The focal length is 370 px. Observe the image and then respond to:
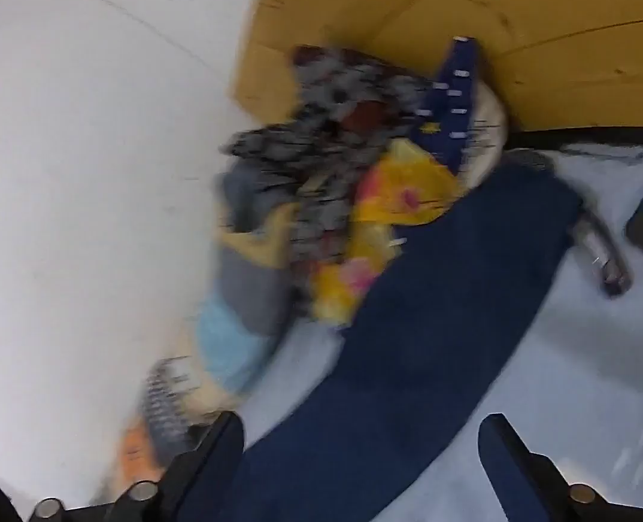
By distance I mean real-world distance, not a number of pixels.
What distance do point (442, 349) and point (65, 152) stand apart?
123.3 centimetres

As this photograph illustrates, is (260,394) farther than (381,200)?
Yes

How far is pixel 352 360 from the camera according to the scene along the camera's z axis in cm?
31.2

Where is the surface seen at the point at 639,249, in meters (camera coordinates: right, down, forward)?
(0.201, -0.018, 0.174)

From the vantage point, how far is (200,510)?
0.226 feet

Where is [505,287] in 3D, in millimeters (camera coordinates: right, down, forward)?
(129, 16, 238)

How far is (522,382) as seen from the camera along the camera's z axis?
0.196 m

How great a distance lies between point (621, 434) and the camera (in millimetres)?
125

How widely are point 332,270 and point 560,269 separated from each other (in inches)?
8.00

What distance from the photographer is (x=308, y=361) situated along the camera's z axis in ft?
1.420

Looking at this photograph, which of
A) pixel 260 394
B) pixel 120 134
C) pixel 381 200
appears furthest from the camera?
pixel 120 134

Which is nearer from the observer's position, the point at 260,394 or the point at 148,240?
the point at 260,394

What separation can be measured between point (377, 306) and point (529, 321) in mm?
123

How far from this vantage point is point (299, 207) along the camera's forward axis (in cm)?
39.8

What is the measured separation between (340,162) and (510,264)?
0.644 ft

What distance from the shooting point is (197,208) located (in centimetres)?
112.9

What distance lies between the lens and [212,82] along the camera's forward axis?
1.058 metres

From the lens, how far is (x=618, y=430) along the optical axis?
0.417 ft

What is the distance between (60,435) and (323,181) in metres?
1.462

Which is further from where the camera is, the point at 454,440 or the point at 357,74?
the point at 357,74

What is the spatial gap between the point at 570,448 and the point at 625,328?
7.7cm

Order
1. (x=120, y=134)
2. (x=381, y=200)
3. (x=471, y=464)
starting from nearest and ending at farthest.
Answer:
(x=471, y=464)
(x=381, y=200)
(x=120, y=134)

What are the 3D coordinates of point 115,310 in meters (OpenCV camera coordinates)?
(-0.693, 0.139, 1.098)
